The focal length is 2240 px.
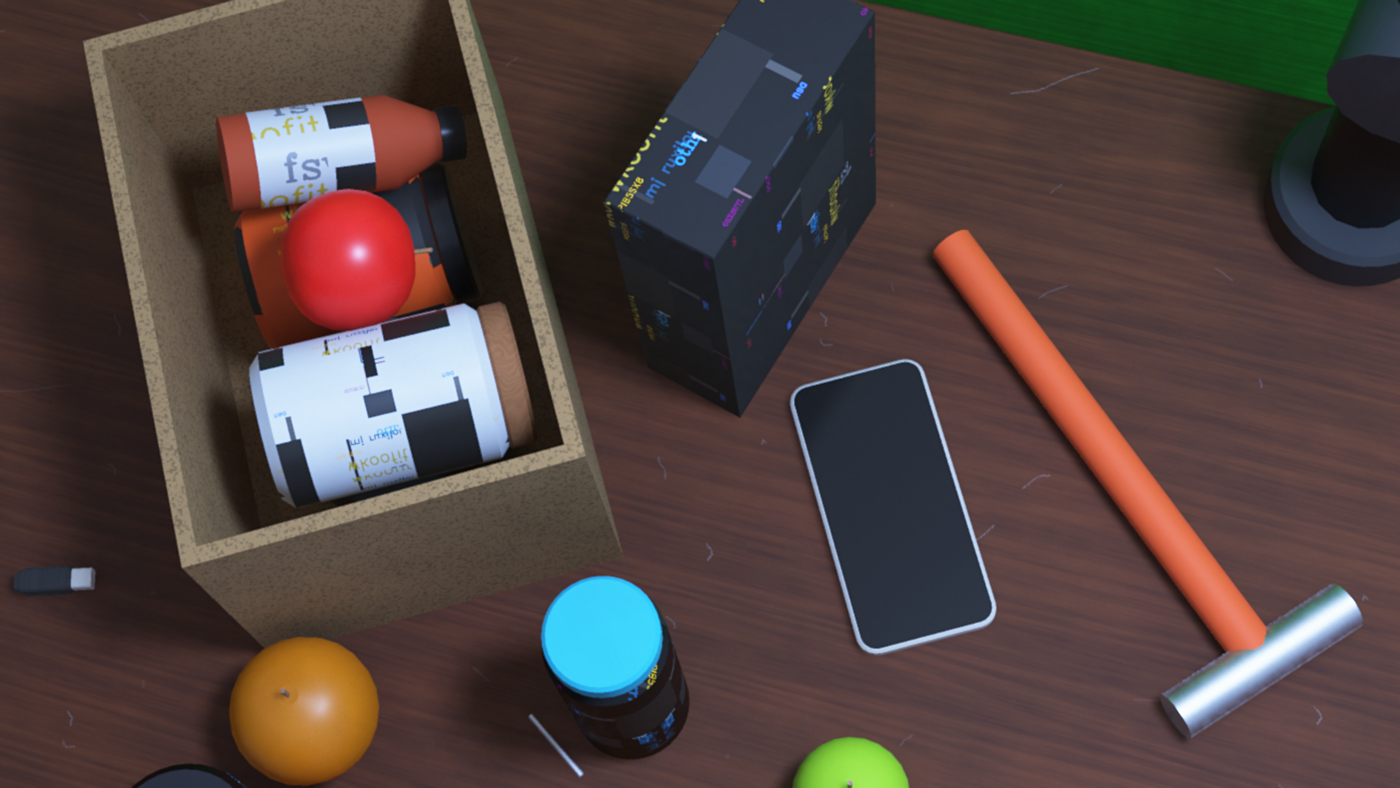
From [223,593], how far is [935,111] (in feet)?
1.65

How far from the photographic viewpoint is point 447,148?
47.78 inches

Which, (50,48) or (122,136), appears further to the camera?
(50,48)

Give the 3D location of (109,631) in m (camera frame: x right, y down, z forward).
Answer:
(-0.327, 0.132, 1.242)

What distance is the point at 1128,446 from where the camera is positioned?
1214 millimetres

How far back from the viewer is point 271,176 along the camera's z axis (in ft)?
3.87

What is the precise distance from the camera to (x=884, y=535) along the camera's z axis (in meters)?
1.22

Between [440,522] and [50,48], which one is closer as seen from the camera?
[440,522]

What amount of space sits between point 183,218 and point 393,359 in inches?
9.31

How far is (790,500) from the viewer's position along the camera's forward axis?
123.9cm

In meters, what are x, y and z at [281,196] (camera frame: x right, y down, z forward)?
(-0.222, -0.105, 1.189)

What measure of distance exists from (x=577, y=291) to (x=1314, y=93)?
2.080 feet

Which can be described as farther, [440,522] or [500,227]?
[500,227]

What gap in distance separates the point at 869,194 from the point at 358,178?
0.29 meters

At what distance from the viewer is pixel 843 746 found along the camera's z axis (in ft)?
3.74

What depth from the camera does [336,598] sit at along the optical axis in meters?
1.17

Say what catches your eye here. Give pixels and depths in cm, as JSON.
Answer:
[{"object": "bottle", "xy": [332, 148], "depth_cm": 118.4}, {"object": "jar", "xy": [615, 667], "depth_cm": 105.7}]

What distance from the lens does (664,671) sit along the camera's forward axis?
1083 mm
